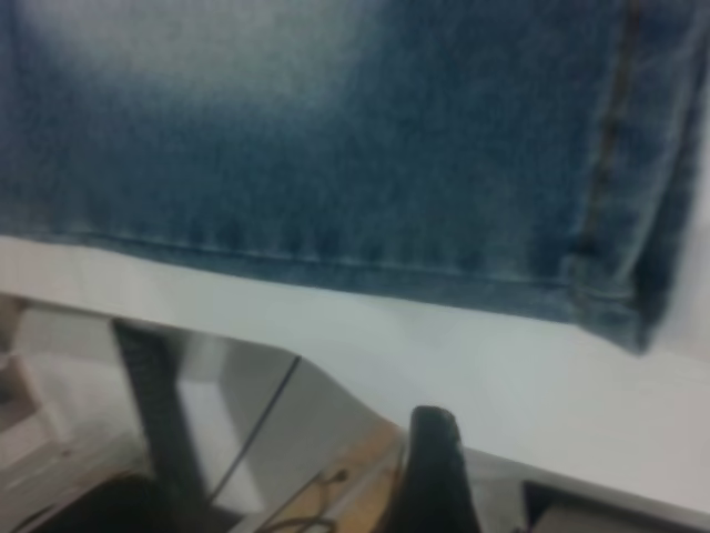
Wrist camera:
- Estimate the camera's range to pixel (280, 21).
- 201 mm.
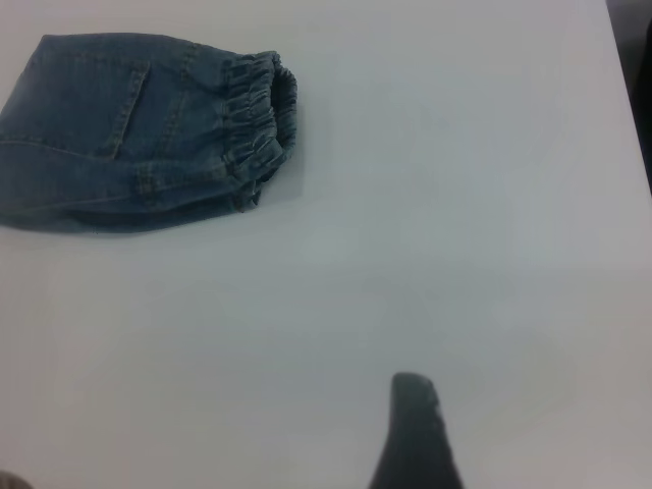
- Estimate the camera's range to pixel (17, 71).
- 626 mm.
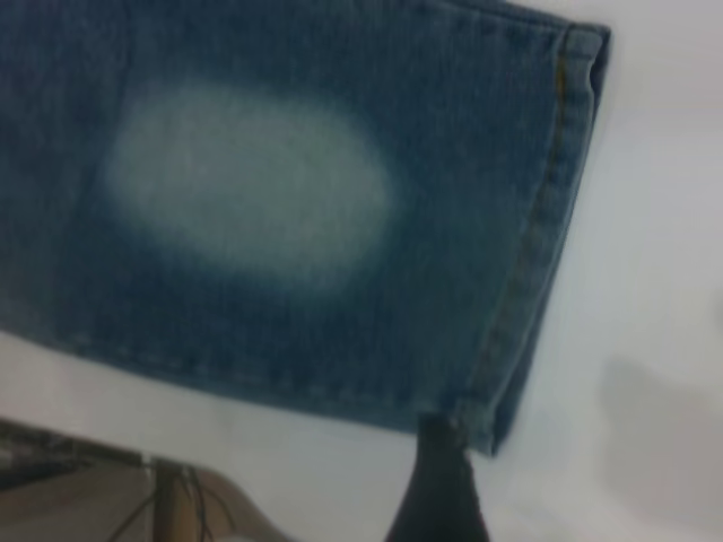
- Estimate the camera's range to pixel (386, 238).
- 330 mm.
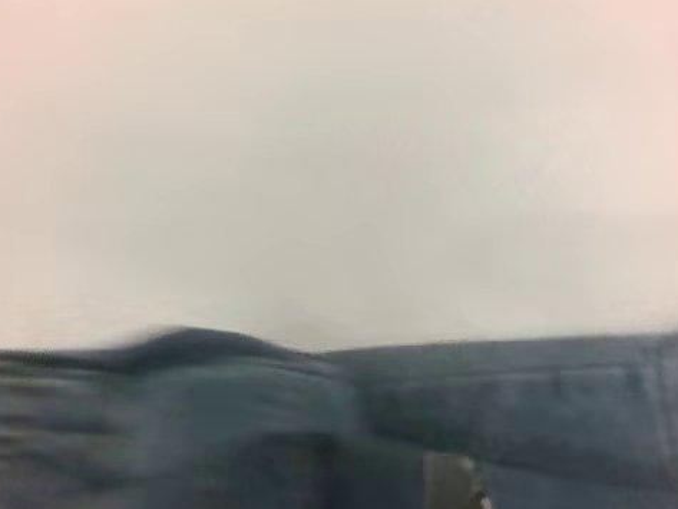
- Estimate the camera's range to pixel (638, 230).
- 308 mm.
